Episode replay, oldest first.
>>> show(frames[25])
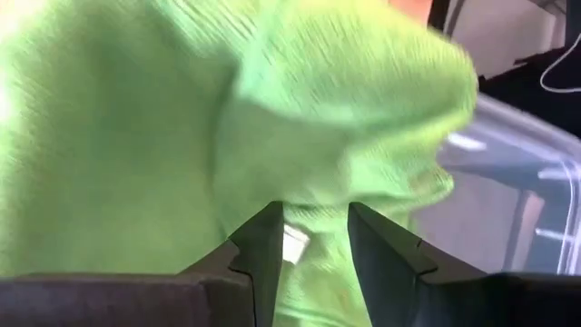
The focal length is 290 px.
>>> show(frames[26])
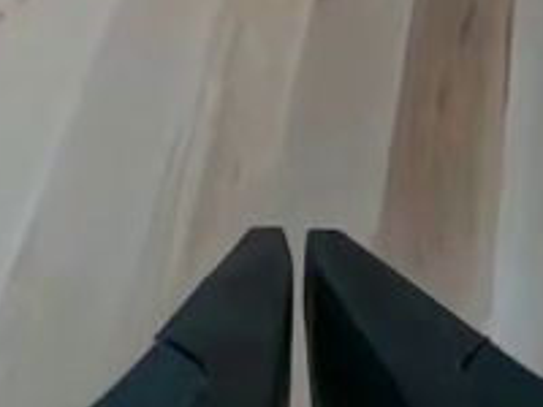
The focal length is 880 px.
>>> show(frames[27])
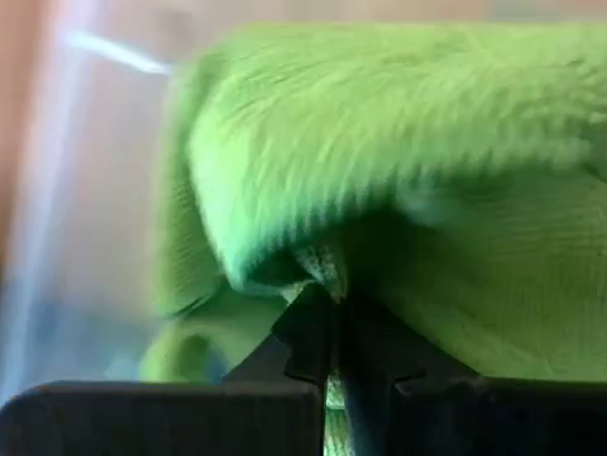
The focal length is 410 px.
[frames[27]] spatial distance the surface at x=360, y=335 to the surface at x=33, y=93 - 9.7 inches
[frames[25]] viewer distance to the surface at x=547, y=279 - 1.4 inches
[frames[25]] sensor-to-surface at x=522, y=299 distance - 1.4 inches
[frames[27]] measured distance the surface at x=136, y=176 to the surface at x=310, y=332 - 7.8 inches
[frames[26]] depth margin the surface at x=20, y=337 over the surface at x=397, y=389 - 10.2 inches
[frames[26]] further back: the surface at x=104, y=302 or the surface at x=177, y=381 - The surface at x=104, y=302
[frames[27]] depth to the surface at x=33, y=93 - 9.1 inches
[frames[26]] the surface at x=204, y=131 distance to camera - 14.4 inches
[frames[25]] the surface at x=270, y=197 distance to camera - 5.5 inches
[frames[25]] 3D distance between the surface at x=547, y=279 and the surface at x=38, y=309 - 2.4 inches
